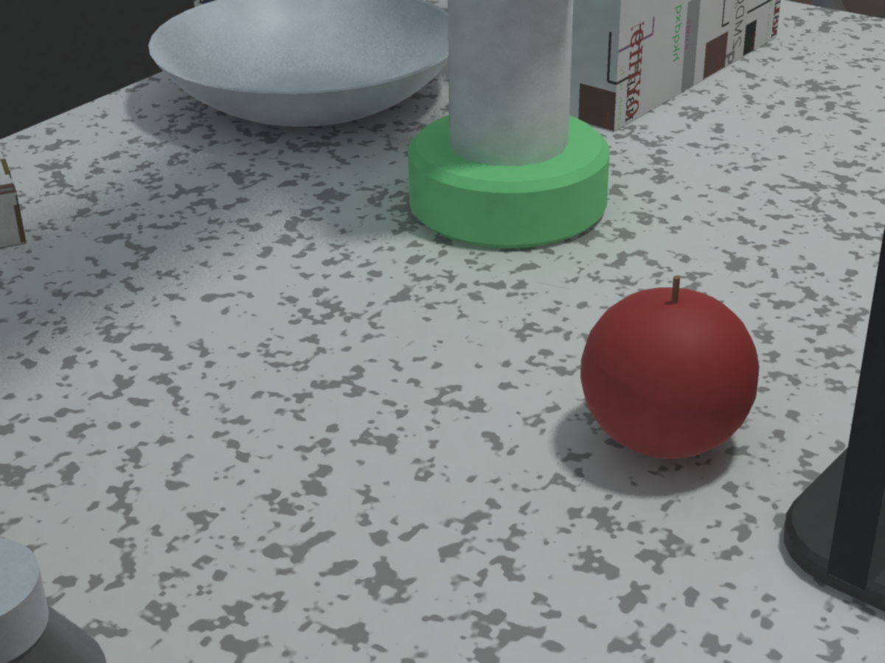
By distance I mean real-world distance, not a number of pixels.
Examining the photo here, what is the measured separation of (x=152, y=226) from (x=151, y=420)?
0.556 feet

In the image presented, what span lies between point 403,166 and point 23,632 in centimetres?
47.6

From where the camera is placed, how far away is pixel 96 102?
0.835 metres

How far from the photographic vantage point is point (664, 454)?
510 millimetres

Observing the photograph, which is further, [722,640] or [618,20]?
[618,20]

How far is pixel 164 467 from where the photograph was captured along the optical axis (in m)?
0.527

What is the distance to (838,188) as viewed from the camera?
722 millimetres

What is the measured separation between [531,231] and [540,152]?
0.039 m

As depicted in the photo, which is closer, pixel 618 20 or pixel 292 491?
pixel 292 491

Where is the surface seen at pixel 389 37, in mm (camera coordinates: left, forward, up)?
(33, 872, 181)

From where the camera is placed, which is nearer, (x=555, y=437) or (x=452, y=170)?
(x=555, y=437)

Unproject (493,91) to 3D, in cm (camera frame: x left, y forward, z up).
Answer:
(-2.4, 64.9, 11.0)

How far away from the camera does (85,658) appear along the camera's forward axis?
32.7 cm

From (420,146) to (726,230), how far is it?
15.4cm

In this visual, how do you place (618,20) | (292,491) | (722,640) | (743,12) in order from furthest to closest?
(743,12)
(618,20)
(292,491)
(722,640)

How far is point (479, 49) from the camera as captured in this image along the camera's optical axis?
2.108 feet

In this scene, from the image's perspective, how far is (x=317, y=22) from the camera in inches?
34.95

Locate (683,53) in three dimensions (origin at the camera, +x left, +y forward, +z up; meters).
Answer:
(-0.140, 0.821, 0.162)

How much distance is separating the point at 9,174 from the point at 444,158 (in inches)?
8.27

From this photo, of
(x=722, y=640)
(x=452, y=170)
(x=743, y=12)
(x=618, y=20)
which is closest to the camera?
(x=722, y=640)

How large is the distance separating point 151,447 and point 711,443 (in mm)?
209

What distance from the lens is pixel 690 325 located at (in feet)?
1.630

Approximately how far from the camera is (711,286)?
637mm
